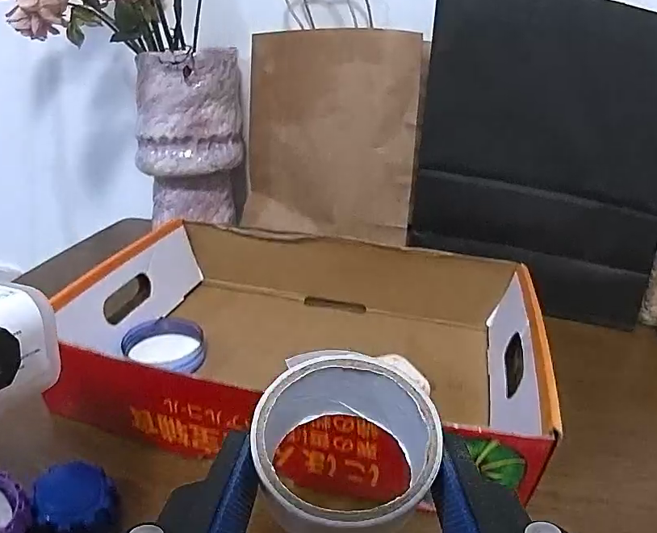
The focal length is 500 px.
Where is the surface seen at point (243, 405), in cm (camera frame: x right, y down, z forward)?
(-4.3, 7.0, 24.1)

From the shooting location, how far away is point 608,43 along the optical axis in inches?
14.39

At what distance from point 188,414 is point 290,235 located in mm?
224

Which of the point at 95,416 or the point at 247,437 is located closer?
the point at 247,437

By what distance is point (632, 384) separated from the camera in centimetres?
35.6

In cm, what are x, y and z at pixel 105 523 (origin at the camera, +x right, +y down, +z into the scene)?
(-12.1, 13.4, 21.9)

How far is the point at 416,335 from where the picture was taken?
41.6 cm

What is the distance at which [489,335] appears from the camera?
16.09 inches

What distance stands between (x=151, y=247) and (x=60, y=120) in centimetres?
46.0

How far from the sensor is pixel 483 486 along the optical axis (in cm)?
8.5

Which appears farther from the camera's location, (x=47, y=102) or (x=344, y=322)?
(x=47, y=102)

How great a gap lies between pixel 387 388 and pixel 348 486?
16.0cm

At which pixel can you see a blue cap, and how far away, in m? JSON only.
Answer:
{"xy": [75, 500], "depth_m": 0.218}

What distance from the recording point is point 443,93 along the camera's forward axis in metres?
0.434

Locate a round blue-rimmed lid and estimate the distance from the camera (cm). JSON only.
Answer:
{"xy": [162, 345], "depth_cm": 38.0}

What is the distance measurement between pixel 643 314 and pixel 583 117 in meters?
0.218

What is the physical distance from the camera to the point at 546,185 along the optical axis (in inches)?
16.94

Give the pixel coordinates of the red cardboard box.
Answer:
[308, 435]

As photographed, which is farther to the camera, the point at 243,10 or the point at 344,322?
the point at 243,10

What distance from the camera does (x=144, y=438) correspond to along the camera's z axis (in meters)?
0.280
